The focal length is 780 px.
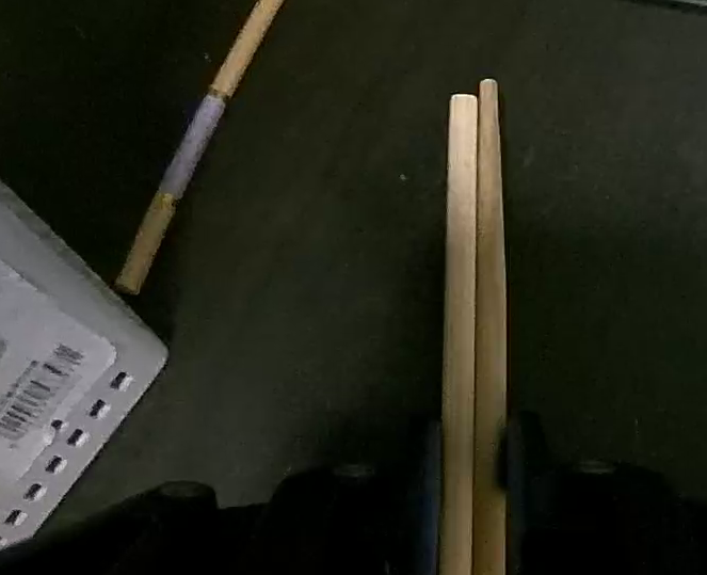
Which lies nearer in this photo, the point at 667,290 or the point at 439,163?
the point at 667,290

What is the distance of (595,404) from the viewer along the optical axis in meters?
0.18

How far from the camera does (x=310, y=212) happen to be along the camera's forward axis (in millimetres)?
222

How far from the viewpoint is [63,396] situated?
0.18 meters

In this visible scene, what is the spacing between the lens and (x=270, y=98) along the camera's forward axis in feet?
0.80

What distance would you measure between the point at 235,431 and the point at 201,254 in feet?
0.18

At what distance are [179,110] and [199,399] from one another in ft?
0.33

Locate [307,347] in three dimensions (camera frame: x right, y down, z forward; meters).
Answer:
(-0.012, 0.015, 0.205)

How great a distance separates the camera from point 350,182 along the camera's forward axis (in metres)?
0.22

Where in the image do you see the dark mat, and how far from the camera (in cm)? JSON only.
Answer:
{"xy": [673, 305], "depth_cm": 18.3}

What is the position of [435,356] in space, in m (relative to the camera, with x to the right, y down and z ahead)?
(0.020, 0.017, 0.194)

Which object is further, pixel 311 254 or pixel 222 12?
pixel 222 12

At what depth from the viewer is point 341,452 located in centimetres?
19.1

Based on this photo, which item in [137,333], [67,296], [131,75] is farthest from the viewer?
[131,75]

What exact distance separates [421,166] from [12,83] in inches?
6.90

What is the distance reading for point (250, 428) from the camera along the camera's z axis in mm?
200

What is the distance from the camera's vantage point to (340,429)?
193mm

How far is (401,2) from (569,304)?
119 mm
